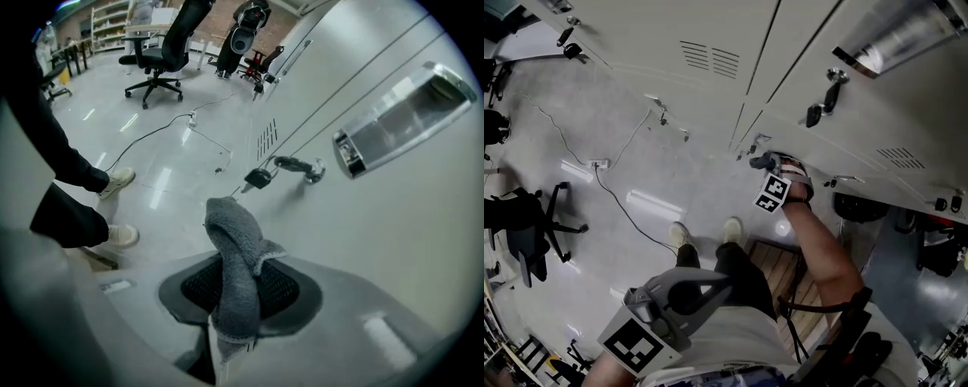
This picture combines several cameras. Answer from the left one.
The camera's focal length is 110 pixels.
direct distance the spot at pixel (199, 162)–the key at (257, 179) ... 74.7 cm
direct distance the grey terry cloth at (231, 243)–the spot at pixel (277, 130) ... 16.8 cm
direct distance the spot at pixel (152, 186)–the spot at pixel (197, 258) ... 70.9 cm
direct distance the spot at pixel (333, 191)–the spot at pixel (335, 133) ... 4.6 cm
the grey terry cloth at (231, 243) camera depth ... 8.9 cm
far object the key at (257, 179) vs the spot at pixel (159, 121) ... the spot at pixel (159, 121)
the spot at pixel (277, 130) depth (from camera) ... 15.8 cm
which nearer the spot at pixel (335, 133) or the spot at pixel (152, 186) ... the spot at pixel (335, 133)
